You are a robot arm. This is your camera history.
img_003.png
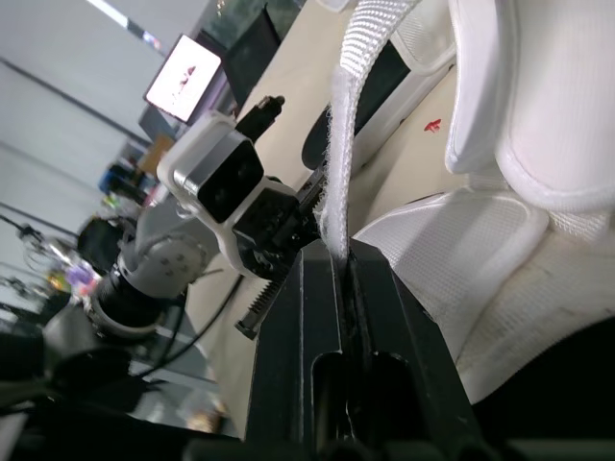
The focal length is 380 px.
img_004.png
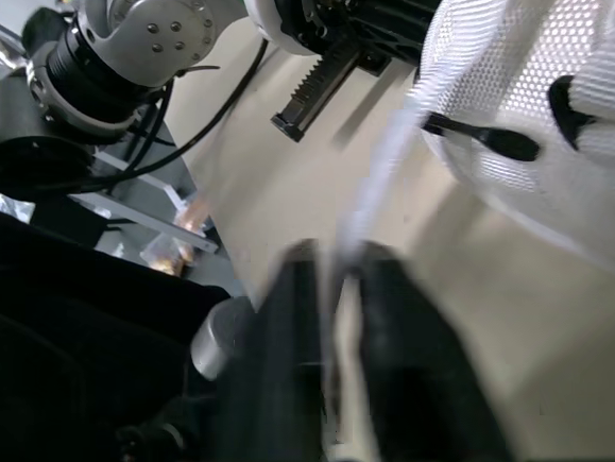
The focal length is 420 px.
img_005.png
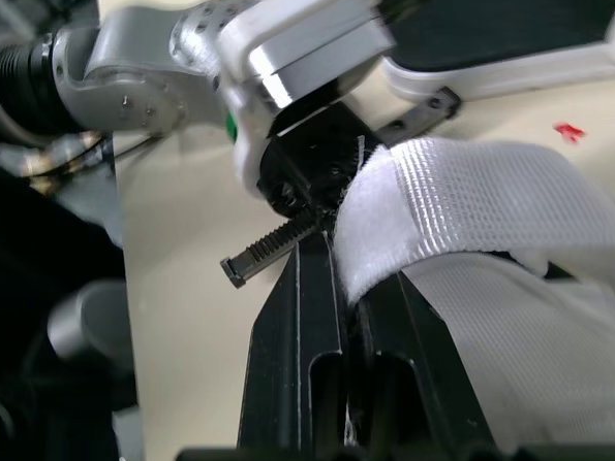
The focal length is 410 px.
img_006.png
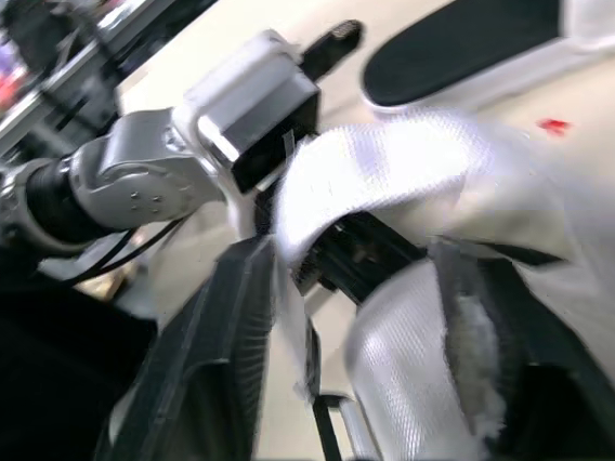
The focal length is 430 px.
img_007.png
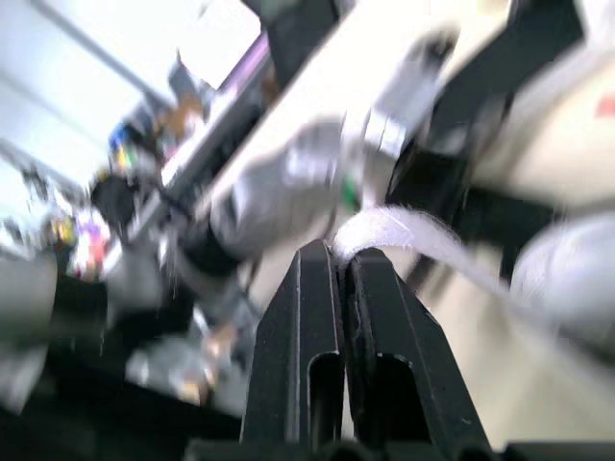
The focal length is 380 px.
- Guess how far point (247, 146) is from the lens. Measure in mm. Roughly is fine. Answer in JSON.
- {"answer_mm": 687}
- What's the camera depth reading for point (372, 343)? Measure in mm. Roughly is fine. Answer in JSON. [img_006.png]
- {"answer_mm": 119}
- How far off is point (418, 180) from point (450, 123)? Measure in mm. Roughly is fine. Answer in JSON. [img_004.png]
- {"answer_mm": 62}
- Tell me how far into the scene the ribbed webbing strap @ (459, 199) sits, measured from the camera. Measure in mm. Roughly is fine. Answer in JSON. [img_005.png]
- {"answer_mm": 71}
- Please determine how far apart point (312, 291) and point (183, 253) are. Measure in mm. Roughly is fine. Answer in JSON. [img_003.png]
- {"answer_mm": 236}
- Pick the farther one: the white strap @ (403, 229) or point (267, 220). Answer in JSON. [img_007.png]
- {"answer": "point (267, 220)"}
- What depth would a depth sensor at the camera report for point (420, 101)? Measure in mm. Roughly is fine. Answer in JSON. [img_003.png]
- {"answer_mm": 270}
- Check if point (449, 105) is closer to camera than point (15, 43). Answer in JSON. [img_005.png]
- {"answer": true}
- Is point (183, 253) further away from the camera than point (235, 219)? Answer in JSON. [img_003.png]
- {"answer": true}
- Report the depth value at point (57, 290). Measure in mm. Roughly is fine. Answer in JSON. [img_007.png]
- {"answer_mm": 261}
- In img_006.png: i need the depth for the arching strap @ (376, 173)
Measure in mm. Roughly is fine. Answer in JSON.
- {"answer_mm": 125}
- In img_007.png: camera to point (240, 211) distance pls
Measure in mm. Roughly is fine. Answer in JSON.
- {"answer_mm": 260}
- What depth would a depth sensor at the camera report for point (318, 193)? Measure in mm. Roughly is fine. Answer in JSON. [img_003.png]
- {"answer_mm": 229}
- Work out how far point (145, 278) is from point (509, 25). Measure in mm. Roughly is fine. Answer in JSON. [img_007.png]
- {"answer_mm": 340}
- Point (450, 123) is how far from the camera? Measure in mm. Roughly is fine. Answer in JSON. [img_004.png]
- {"answer_mm": 97}
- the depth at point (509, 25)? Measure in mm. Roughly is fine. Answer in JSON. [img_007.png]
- {"answer_mm": 277}
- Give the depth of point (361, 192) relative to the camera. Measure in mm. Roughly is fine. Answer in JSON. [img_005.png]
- {"answer_mm": 86}
